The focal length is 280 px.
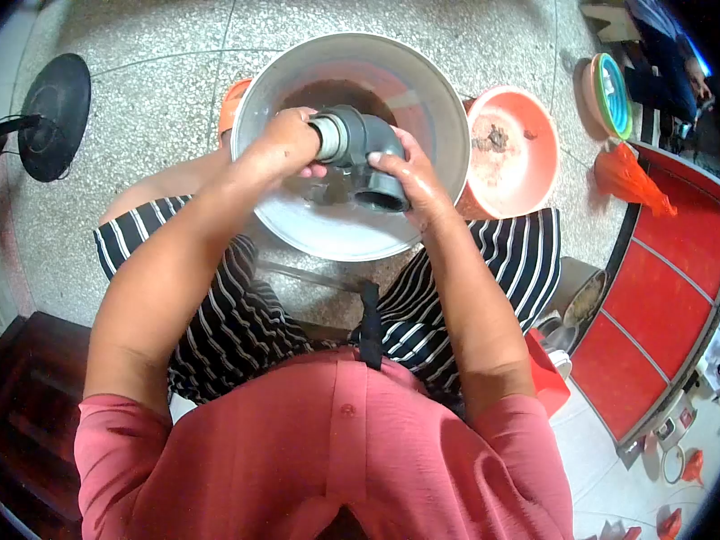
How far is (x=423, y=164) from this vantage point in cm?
29.9

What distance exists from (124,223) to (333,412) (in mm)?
246

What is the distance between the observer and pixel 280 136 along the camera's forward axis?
0.693 ft

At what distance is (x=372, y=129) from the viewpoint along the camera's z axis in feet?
0.93

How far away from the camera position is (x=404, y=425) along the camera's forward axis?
186mm

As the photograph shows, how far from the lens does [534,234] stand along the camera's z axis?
32.9 cm

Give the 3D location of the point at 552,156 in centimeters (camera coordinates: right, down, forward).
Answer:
(56.7, -33.7, 61.5)

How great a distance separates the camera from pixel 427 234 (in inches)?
12.45

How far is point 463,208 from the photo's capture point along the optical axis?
0.75 meters

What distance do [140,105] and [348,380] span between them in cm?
75.1

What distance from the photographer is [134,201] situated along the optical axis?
0.21 metres

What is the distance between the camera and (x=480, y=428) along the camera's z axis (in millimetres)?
214

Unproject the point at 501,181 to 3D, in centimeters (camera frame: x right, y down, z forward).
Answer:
(42.9, -26.9, 72.7)

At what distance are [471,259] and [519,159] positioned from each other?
25.47 inches

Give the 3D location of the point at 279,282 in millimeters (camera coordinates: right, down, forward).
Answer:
(-217, 34, 730)

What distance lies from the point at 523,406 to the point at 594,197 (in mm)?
1151
